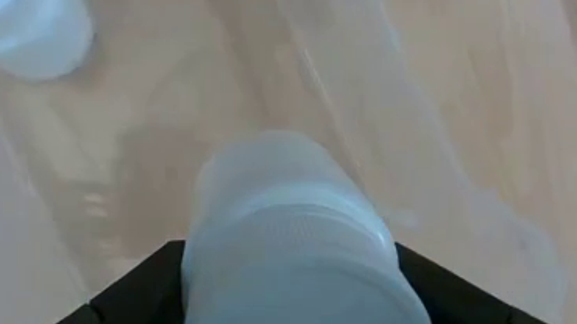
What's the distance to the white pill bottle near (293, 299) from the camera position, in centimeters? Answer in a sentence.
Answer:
Along the camera's viewing axis, the white pill bottle near (293, 299) is 7.0 cm out.
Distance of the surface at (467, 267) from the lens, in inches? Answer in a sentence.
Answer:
In camera coordinates, the surface at (467, 267) has a depth of 9.2 in.
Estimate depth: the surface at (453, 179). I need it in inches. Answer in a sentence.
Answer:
Seen from the camera, the surface at (453, 179) lies at a depth of 9.2 in.
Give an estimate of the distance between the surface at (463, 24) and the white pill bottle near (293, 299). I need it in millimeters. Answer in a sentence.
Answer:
The 3D distance between the surface at (463, 24) and the white pill bottle near (293, 299) comes to 197 mm.
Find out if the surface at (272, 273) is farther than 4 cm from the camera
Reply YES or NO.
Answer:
YES.
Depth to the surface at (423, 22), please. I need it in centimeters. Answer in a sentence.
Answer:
The range from the camera to the surface at (423, 22) is 22.9 cm.
